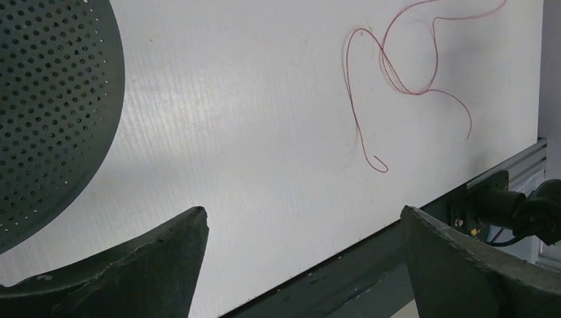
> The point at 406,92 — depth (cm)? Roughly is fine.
about 43 cm
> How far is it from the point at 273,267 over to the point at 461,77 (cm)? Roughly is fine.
about 38 cm
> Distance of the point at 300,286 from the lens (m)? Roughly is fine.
about 0.37 m
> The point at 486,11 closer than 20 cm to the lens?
no
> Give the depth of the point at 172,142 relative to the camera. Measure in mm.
about 277 mm
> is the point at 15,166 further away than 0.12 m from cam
yes
